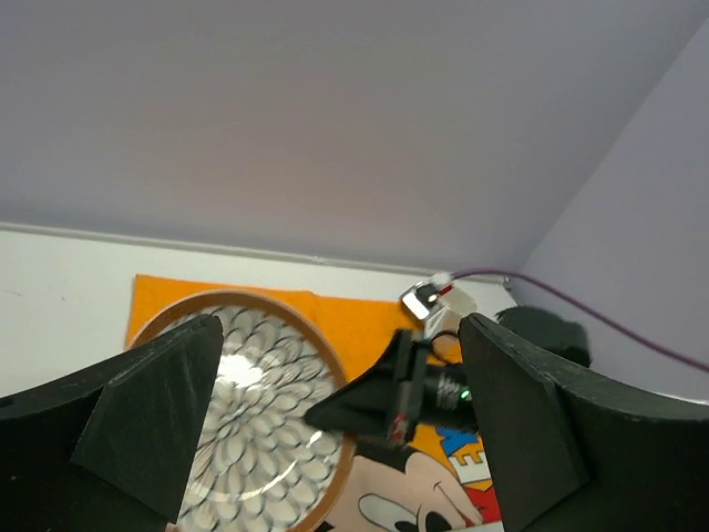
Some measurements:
Give an estimate of the distance between pixel (1, 135) and pixel (194, 161). Give it in inches. 9.8
Estimate the distance between the camera and pixel (676, 124). Give it in inches. 32.2
What's the camera depth reading for pixel (194, 365) (inches)? 4.9
Can you tell if pixel (124, 229) is closer to the camera than pixel (1, 135)? Return a boolean. False
